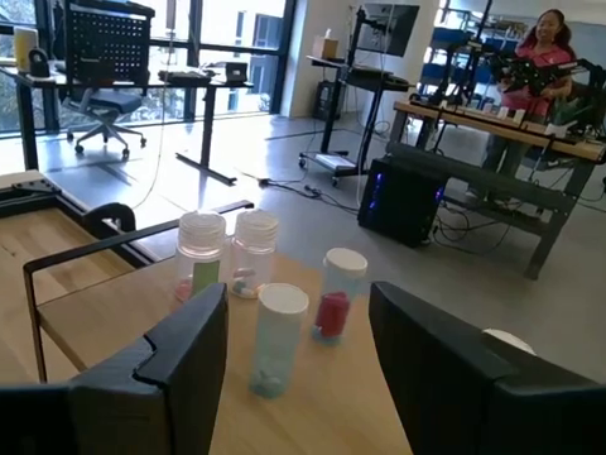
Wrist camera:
Fingers closer to the bottle located at 251,244 or the white cap located at 344,258?
the white cap
